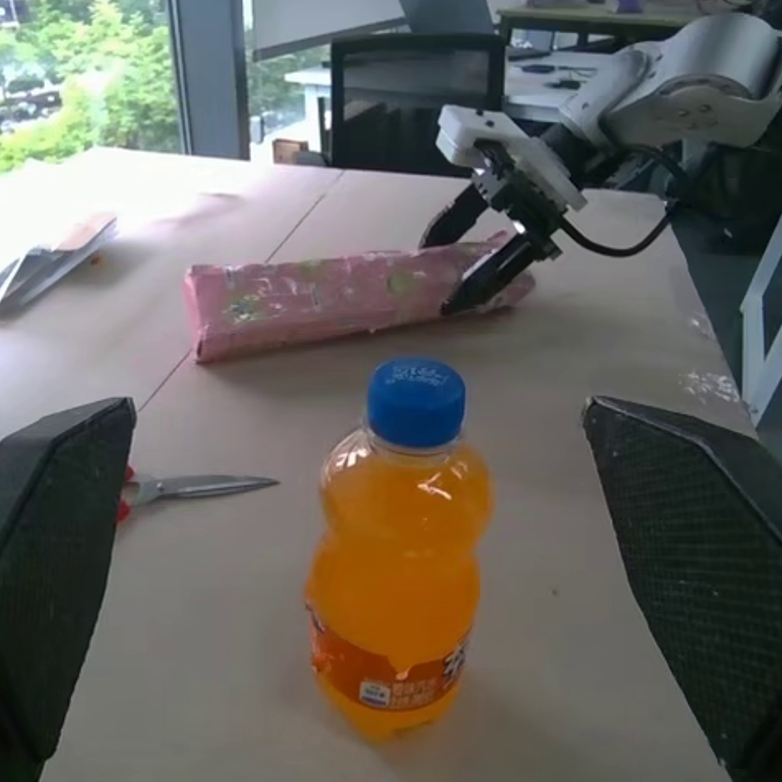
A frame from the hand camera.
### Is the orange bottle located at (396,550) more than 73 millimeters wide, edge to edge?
no

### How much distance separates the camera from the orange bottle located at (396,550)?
Estimated at 190 millimeters.

